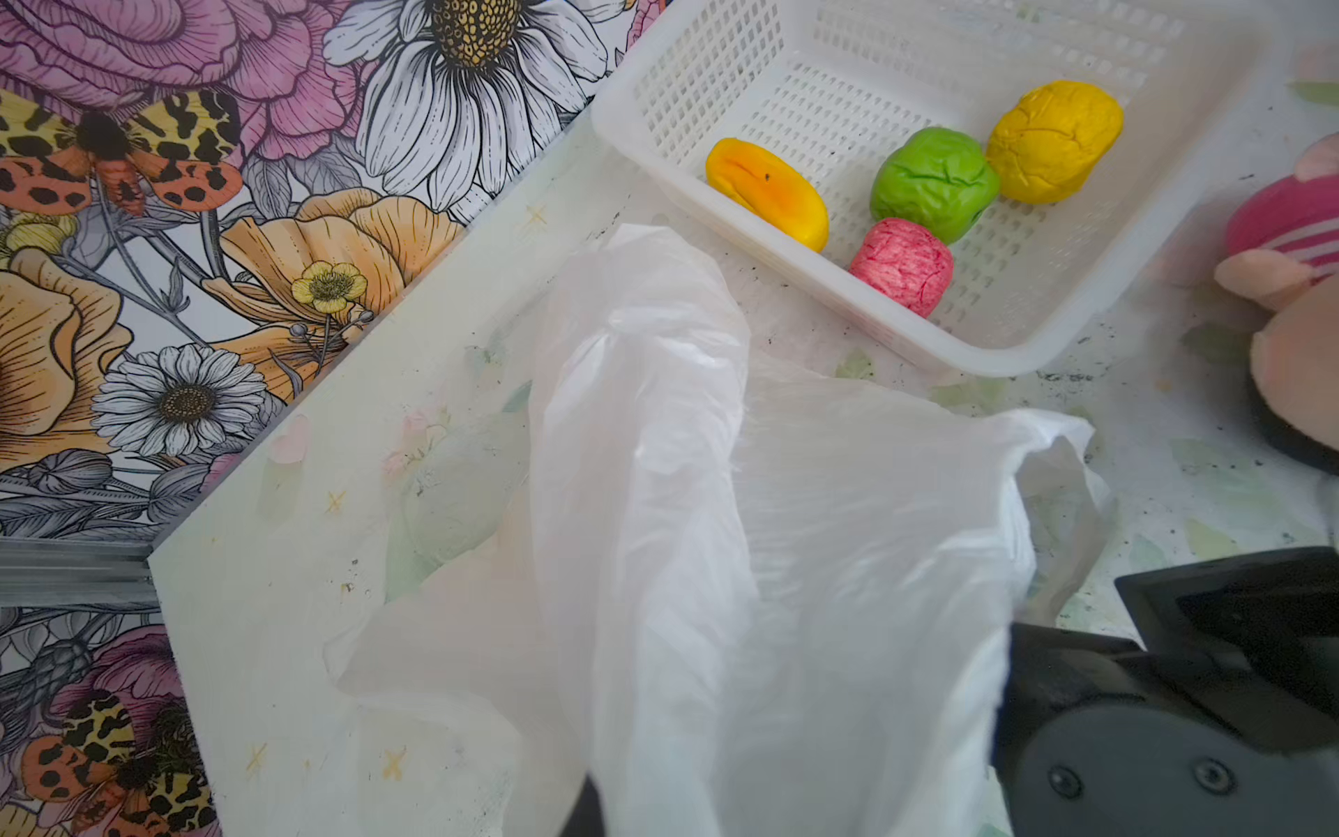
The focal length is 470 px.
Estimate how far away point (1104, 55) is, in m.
0.312
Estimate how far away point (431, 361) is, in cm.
47.3
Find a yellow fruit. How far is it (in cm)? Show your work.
Position in the image: (750, 176)
Endpoints: (711, 150), (828, 224)
Size in pixels = √((828 − 711)² + (224 − 150)²) = 138 px
True size ≈ 11.5 cm
Depth = focal length × true size / size in pixels = 470 × 11.5 / 138 = 39.2 cm
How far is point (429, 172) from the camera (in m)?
0.477
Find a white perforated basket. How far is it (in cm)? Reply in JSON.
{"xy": [816, 79], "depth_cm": 44.1}
